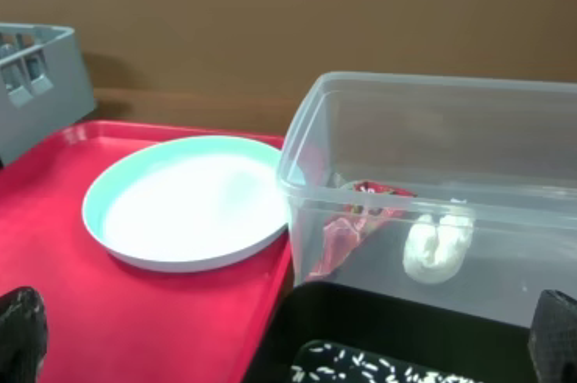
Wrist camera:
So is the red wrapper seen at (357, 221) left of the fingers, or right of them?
Right
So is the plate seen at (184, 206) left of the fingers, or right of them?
Left
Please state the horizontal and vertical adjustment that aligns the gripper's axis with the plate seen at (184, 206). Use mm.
Left 92 mm / down 173 mm
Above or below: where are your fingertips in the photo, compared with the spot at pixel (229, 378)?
Above
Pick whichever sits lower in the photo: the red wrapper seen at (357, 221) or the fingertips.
The fingertips
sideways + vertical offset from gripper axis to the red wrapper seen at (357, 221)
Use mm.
Right 38 mm / down 94 mm
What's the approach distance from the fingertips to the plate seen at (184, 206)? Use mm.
299 mm
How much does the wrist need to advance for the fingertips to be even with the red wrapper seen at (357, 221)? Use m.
0.163 m
